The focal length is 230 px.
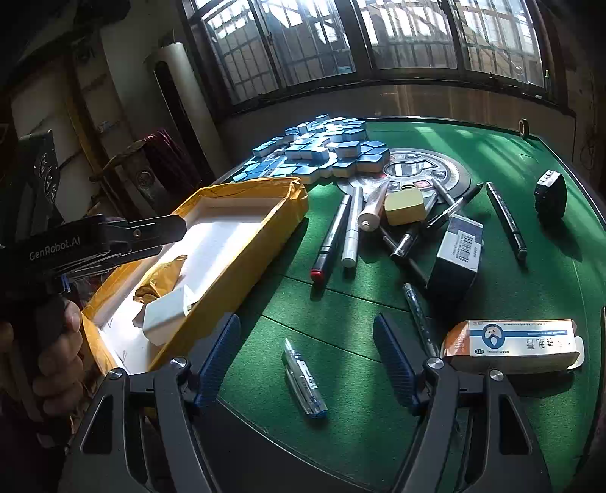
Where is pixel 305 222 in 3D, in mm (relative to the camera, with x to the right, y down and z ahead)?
(2, -44, 305)

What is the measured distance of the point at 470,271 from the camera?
135 mm

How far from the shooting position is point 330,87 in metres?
1.175

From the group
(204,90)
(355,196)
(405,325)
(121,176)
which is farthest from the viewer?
(204,90)

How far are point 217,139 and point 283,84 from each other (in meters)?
0.712

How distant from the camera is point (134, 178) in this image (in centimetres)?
82.1

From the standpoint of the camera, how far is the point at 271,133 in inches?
62.62

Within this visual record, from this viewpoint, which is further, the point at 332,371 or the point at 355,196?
the point at 355,196

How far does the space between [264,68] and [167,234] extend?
1.938 meters

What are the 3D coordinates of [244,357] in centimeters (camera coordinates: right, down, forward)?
(-5.1, 8.8, 18.3)

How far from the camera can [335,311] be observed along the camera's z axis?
19.5cm

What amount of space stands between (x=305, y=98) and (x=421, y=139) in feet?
3.969

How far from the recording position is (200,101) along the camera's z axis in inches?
56.81

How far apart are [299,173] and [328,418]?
0.365m

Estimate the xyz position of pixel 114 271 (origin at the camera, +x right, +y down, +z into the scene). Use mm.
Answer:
(-283, 23, 261)

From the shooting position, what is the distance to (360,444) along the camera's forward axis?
11.0 centimetres

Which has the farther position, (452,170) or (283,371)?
(452,170)

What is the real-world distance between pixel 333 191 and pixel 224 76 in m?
2.054

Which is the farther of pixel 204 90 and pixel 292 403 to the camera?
pixel 204 90

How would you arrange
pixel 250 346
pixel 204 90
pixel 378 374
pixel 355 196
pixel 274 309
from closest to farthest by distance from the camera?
pixel 378 374
pixel 250 346
pixel 274 309
pixel 355 196
pixel 204 90

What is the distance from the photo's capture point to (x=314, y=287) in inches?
8.71

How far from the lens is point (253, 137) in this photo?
1.683 meters

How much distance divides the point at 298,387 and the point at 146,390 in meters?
0.113
